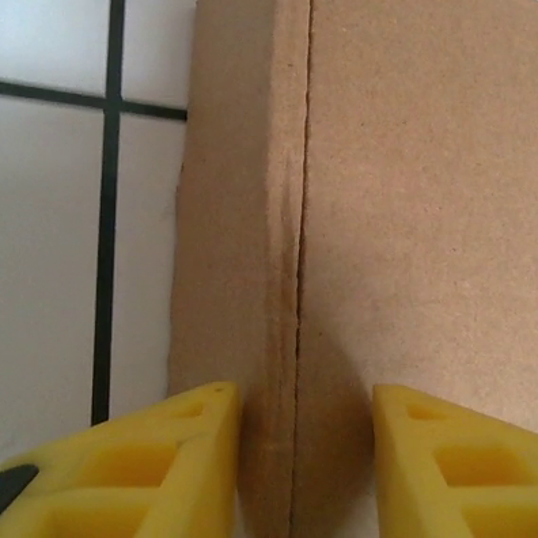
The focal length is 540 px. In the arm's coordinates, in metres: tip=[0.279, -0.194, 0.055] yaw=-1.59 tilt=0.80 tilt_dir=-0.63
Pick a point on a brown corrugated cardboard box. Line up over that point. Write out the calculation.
Brown corrugated cardboard box: pixel (454, 194)
Going straight down, the gripper lands at: (304, 410)
Error right in the image: about 0.035 m
Error up in the image: about 0.042 m
Image right, in the arm's axes = (cos(yaw), sin(yaw)) = (cos(-1.59), sin(-1.59)) = (-0.019, -1.000)
Image up, in the arm's axes = (-sin(yaw), cos(yaw)) = (1.000, -0.019)
Move = error right * image right + error up * image up = 0.035 * (-0.019, -1.000) + 0.042 * (1.000, -0.019) = (0.041, -0.036) m
Target = tip + move = (0.279, -0.194) + (0.041, -0.036) = (0.320, -0.230) m
Distance to move = sqrt(0.041^2 + (-0.036)^2) = 0.055 m
Lined up before moving (within 0.02 m)? 0.055 >= 0.02, so no
